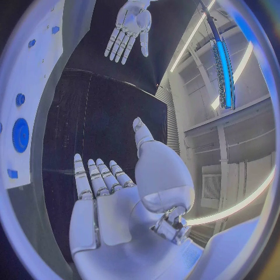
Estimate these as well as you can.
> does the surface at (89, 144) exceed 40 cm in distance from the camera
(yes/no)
yes
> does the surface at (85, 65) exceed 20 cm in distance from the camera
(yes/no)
yes
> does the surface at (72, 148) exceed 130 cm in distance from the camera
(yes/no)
no
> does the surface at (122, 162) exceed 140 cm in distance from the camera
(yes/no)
no
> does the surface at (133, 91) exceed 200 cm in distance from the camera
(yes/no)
no
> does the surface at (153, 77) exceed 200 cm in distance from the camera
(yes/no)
no
